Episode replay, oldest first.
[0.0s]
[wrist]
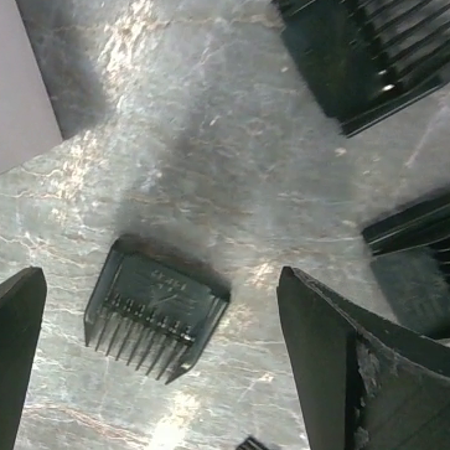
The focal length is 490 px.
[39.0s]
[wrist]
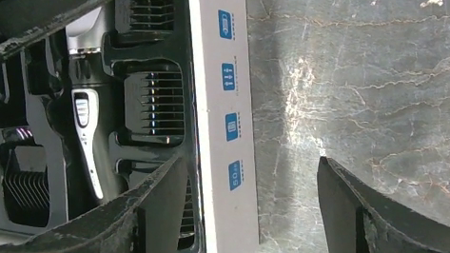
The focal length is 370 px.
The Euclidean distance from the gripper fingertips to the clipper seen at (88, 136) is 5.7 inches.
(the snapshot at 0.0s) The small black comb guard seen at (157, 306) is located 1.6 inches from the end effector's fingertips.
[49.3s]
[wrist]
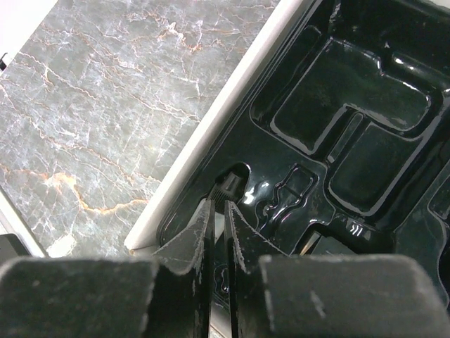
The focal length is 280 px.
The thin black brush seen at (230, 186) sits 6.1 inches from the camera.
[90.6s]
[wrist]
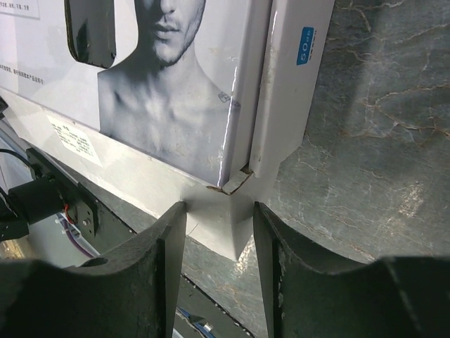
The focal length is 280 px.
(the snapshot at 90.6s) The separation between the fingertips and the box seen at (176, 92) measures 2.5 inches.
